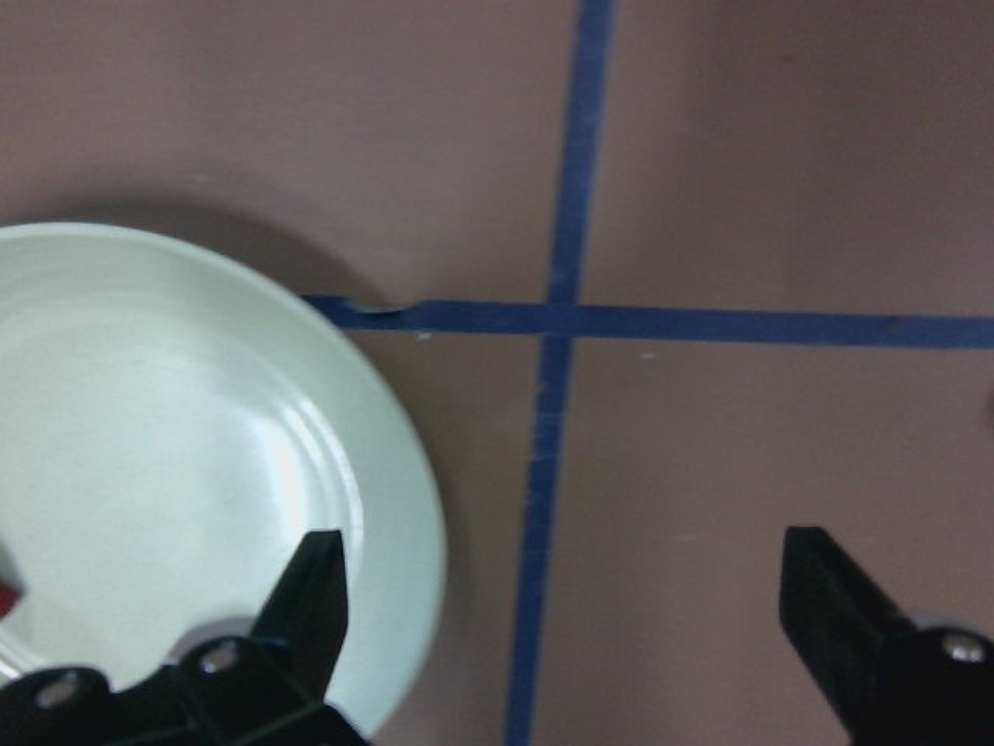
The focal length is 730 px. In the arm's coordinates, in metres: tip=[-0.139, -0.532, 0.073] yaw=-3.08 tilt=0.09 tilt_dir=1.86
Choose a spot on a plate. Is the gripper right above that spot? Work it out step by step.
Plate: pixel (191, 423)
Where the gripper would land: (546, 430)
Gap right in the image ≈ -0.108 m
Gap up in the image ≈ 0.006 m
Image right, in the arm's axes = (cos(yaw), sin(yaw)) = (cos(-3.08), sin(-3.08)) = (-0.998, -0.062)
Image up, in the arm's axes = (-sin(yaw), cos(yaw)) = (0.062, -0.998)
Move = gap right * image right + gap up * image up = -0.108 * (-0.998, -0.062) + 0.006 * (0.062, -0.998) = (0.108, 0.001) m
Target = tip + move = (-0.139, -0.532) + (0.108, 0.001) = (-0.031, -0.531) m
Distance to move = sqrt(0.108^2 + 0.001^2) = 0.108 m
Lined up (within 0.02 m)? 0.108 >= 0.02, so no
